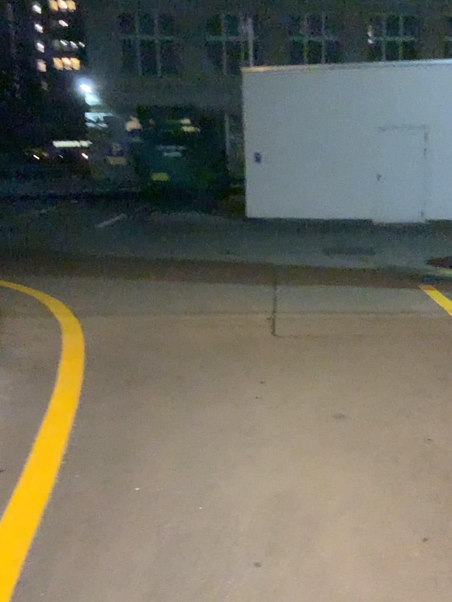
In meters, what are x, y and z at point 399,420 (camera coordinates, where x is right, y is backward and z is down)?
(0.92, -3.62, 0.64)

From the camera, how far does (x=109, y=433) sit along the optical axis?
3.60 metres

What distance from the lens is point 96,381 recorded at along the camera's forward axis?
438 cm

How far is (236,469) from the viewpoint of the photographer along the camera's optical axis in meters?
3.16

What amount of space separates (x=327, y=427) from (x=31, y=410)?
5.42ft

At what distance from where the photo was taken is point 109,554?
2.53 meters

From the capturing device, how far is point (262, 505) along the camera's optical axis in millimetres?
2832

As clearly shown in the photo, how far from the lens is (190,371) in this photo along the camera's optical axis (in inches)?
179

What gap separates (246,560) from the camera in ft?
8.06

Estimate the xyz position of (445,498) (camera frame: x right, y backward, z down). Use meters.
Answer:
(0.90, -2.80, 0.81)

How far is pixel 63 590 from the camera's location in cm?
233

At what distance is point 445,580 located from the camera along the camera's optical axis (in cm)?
229

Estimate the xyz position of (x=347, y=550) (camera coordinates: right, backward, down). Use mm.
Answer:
(438, -2480, 905)
